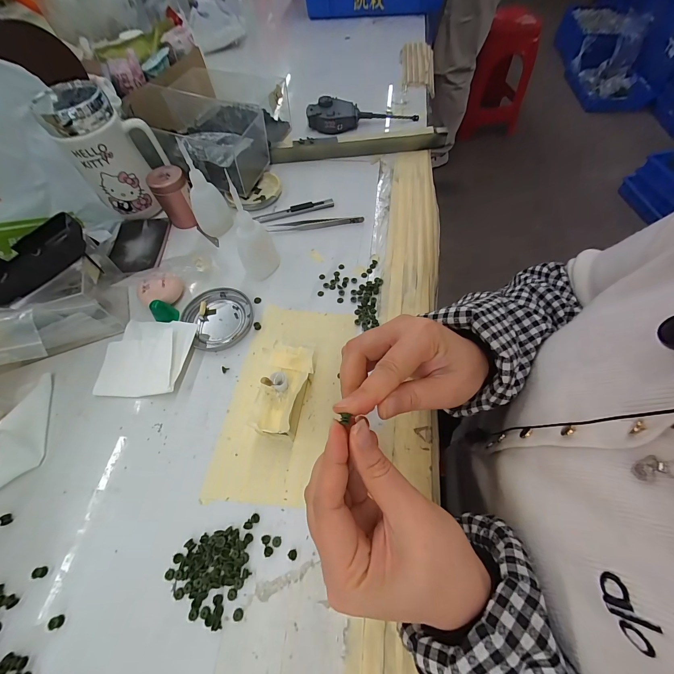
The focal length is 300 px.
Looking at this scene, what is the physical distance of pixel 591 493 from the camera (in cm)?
16.8

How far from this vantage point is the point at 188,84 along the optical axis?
0.514m

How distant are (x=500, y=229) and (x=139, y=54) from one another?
168.0 centimetres

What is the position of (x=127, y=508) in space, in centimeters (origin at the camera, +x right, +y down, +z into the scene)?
(-17.9, 14.6, 25.5)

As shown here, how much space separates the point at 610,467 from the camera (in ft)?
0.546

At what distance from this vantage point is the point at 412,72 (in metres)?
0.596

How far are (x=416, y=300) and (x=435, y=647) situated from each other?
0.277 metres

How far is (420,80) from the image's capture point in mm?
585

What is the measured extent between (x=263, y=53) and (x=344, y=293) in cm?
82.4

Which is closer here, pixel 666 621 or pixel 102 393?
pixel 666 621

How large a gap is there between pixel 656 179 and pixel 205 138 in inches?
81.73

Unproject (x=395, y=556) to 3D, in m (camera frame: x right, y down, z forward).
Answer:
(0.029, 0.109, 0.149)

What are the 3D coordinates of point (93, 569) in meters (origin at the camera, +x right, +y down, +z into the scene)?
(-0.193, 0.185, 0.237)

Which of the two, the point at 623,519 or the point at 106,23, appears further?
the point at 106,23

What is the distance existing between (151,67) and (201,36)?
38.2 cm

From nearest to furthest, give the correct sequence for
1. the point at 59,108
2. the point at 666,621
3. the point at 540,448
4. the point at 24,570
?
the point at 666,621 → the point at 540,448 → the point at 24,570 → the point at 59,108

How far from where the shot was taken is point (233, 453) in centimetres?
27.2

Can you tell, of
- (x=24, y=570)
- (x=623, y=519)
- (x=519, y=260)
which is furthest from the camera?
(x=519, y=260)

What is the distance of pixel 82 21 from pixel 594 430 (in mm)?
929

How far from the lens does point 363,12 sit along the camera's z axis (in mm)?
786

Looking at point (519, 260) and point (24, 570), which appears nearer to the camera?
point (24, 570)

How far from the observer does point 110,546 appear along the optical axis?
0.243 m

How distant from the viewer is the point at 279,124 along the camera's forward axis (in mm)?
520
